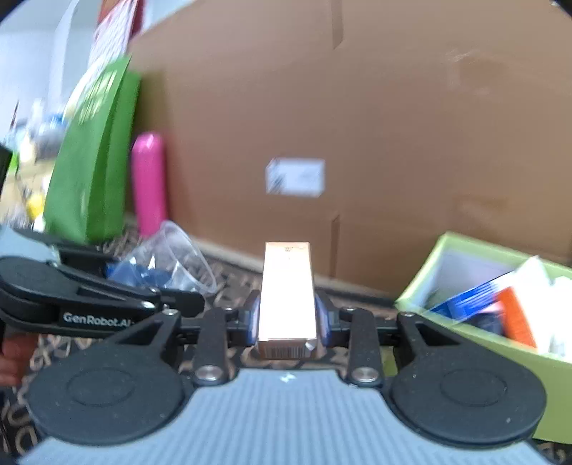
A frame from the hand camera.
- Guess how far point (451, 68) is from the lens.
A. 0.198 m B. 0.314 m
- A
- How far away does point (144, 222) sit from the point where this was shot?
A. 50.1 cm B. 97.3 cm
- A
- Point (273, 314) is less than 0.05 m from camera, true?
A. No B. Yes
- A
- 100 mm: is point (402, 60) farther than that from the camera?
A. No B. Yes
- B
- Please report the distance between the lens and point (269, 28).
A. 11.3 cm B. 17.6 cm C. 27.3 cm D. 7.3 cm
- C
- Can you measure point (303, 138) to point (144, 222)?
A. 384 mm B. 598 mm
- A
